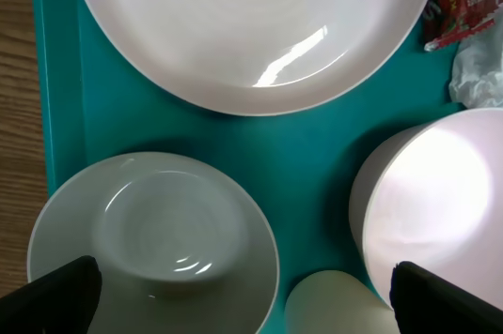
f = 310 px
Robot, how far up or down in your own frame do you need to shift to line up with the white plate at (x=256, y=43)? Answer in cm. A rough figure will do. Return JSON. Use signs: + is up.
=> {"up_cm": 6}
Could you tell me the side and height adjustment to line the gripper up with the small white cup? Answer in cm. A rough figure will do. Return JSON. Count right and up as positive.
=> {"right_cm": 5, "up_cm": -6}
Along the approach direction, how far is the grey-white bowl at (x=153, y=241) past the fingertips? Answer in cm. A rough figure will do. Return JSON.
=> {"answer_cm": 8}
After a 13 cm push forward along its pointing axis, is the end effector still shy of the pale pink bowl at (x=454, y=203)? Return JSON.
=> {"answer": false}
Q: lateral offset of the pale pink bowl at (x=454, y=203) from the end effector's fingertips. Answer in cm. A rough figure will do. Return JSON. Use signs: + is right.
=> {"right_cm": 14}
